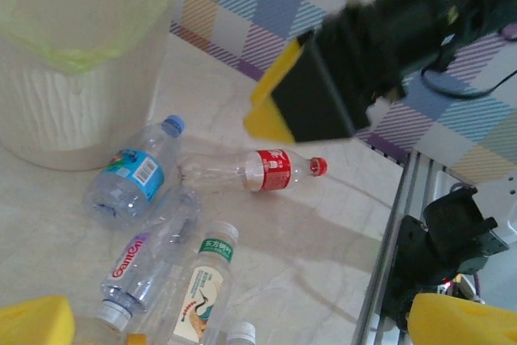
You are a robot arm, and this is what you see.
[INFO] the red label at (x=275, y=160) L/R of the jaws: right
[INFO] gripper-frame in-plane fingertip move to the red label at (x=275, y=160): 5.5 cm to the right / 10.9 cm down
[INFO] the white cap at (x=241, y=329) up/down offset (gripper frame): 22.0 cm down
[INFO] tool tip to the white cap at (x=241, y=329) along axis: 18.4 cm
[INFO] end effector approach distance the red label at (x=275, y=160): 38.5 cm
